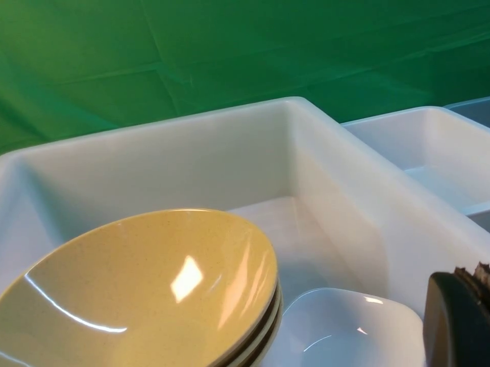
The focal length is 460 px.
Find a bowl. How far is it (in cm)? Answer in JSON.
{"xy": [148, 294], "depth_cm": 44.1}
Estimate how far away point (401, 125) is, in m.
0.75
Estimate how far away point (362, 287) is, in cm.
50.6
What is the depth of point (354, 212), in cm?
49.7
